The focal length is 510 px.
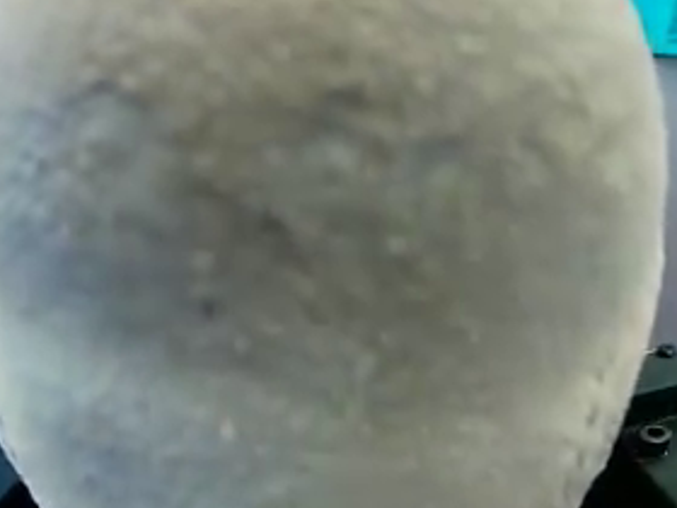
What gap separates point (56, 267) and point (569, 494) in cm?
6.2

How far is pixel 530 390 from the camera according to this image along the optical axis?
1.86 inches

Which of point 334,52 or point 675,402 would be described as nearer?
point 334,52

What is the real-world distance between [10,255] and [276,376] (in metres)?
0.028

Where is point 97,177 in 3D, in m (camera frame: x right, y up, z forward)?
(-0.020, 0.005, 0.038)

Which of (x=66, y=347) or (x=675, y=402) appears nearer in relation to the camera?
(x=66, y=347)

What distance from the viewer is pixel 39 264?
0.137 ft

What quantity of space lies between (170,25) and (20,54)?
1.6 centimetres

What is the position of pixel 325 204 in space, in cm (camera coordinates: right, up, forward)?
(-0.1, 0.4, 3.9)

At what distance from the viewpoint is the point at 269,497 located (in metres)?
0.045

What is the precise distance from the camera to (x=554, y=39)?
37 mm

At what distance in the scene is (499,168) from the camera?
0.129ft

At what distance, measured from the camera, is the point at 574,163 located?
0.040 m

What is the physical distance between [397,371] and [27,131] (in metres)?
0.038

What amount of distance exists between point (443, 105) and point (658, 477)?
0.058m

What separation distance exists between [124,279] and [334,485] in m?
0.027

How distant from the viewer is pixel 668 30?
29.4 centimetres

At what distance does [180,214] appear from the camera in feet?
0.128

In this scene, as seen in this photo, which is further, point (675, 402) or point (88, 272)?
point (675, 402)

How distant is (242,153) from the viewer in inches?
1.49

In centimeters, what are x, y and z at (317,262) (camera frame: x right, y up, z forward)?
(-0.2, -0.1, 4.0)
